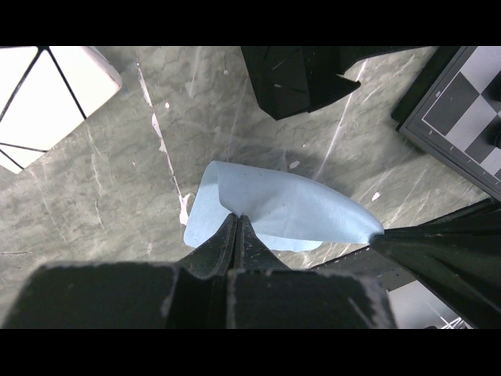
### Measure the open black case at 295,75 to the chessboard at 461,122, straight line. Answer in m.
0.160 m

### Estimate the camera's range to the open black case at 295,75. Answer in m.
0.121 m

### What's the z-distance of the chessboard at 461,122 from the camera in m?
0.195 m

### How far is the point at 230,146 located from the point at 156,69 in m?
0.059 m

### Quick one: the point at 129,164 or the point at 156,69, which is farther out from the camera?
The point at 129,164

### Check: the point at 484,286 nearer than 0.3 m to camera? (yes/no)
Yes

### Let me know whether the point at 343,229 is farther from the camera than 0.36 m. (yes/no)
No

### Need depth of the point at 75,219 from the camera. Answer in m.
0.153 m

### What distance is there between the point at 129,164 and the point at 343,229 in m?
0.145 m

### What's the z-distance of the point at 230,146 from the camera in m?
0.163 m

